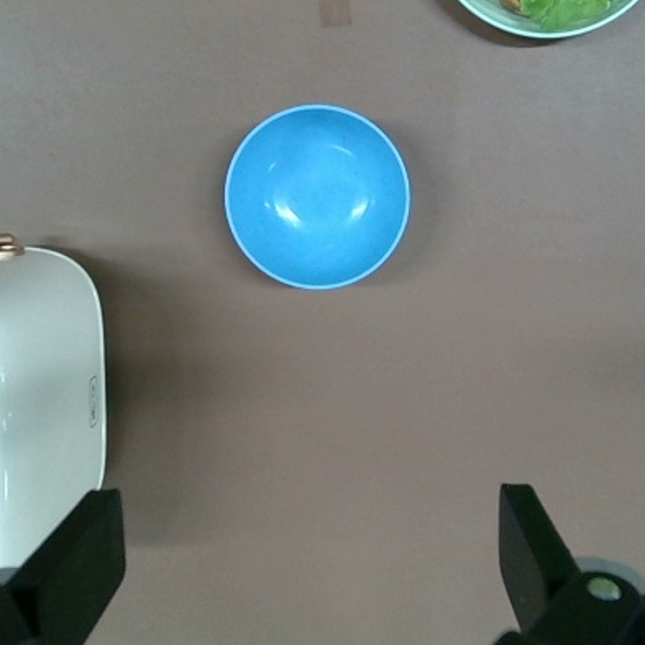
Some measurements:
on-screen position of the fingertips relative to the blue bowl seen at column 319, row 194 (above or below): Below.
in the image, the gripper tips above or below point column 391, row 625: Above.
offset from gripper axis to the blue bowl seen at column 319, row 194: Left: 18 mm and up: 82 mm.
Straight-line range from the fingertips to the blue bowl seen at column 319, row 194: 356 mm.
